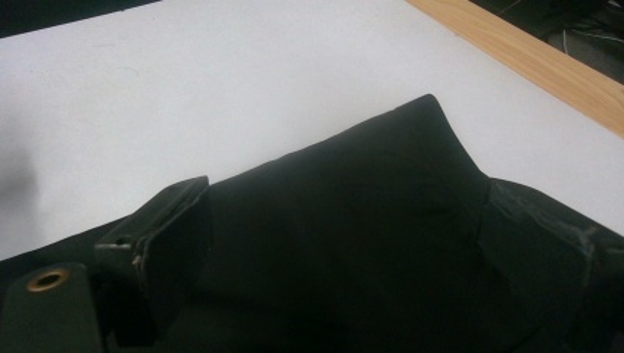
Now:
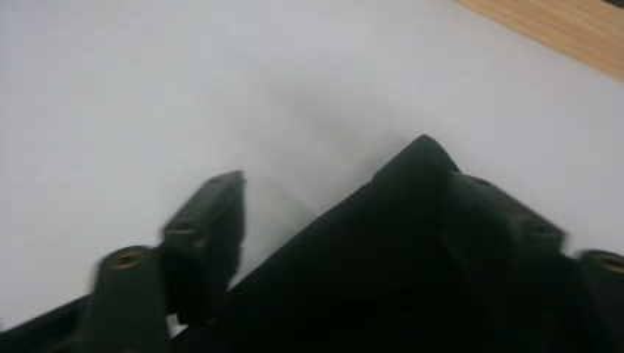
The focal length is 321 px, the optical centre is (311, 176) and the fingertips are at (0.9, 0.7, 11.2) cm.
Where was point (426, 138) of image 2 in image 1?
[431, 100]
